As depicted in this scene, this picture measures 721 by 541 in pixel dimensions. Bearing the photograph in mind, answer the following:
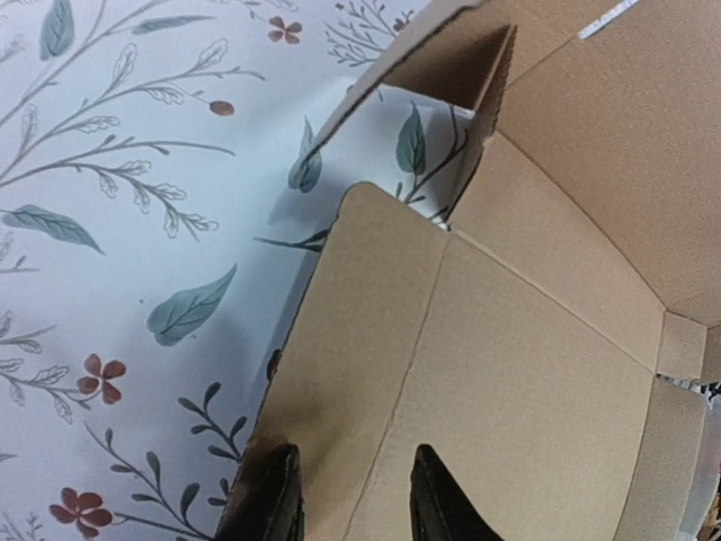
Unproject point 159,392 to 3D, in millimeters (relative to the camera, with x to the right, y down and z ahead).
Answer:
(-57, 37, 97)

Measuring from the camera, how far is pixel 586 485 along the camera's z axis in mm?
191

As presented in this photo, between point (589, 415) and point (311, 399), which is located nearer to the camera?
point (311, 399)

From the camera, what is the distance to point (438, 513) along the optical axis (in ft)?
0.21

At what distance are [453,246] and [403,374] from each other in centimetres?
5.3

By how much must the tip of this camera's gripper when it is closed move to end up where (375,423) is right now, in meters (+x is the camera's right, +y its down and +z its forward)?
(0.006, 0.002, 0.034)

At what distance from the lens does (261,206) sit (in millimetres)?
117

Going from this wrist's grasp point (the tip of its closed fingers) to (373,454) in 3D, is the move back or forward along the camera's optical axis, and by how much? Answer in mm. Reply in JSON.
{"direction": "forward", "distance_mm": 32}

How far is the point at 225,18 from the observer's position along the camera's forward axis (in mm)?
114

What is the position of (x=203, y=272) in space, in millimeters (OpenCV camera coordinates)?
(-45, 2, 107)

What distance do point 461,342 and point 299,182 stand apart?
0.286 ft

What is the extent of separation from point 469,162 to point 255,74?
0.09 meters

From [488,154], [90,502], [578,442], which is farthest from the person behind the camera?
[578,442]

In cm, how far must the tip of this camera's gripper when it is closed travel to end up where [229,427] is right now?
4.1

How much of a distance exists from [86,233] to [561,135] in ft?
0.63

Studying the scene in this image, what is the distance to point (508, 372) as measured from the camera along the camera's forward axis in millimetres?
159

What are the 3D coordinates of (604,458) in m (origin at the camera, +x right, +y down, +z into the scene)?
(0.169, 0.132, 0.203)

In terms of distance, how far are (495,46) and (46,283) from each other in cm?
16.5

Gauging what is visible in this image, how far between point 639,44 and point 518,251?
10.5cm

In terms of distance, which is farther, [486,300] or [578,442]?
[578,442]

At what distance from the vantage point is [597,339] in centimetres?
19.9

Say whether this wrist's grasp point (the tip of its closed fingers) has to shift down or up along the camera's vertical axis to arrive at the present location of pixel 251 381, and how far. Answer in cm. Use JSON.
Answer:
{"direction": "up", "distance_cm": 1.7}

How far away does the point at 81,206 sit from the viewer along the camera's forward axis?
0.09 meters

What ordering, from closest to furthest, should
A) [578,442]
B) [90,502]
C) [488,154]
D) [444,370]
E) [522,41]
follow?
[90,502] < [522,41] < [444,370] < [488,154] < [578,442]

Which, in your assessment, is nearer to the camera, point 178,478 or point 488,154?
point 178,478

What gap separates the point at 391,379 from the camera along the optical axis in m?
0.13

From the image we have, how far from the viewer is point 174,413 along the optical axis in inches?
3.88
